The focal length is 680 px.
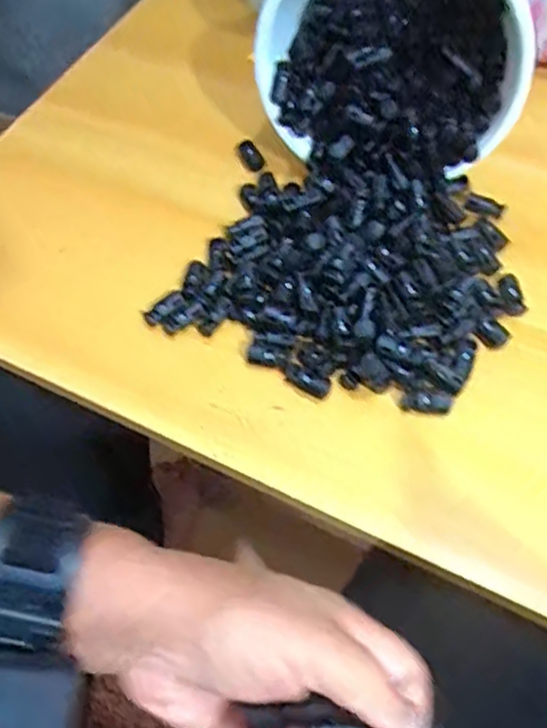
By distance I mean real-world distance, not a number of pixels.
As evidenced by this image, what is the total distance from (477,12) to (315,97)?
0.121 metres

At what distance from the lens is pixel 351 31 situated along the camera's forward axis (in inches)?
17.45

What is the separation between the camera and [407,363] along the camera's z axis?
399 mm

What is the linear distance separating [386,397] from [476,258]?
119 millimetres

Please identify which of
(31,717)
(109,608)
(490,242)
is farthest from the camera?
(490,242)

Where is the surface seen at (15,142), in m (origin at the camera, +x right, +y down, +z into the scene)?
(-0.209, -0.180, 0.536)

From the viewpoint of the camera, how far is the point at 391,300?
414 millimetres

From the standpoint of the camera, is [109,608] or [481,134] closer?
[109,608]

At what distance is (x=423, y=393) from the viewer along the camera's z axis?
0.394 meters

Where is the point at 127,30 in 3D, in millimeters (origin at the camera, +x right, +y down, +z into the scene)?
(-131, -300, 595)

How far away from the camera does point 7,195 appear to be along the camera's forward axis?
1.757 ft

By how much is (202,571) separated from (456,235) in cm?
29.3

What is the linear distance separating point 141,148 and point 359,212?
22.8 centimetres

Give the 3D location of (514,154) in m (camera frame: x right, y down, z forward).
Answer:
(0.176, -0.153, 0.495)

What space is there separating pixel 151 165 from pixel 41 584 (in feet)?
1.398

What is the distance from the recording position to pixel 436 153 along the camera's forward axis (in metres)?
0.451

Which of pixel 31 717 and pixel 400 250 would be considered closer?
pixel 31 717

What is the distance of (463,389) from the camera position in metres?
0.396

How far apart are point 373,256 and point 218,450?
158 millimetres

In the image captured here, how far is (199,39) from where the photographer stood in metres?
0.601

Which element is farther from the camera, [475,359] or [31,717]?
[475,359]

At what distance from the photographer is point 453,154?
1.497 feet

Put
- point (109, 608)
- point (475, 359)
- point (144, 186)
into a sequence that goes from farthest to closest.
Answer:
point (144, 186), point (475, 359), point (109, 608)
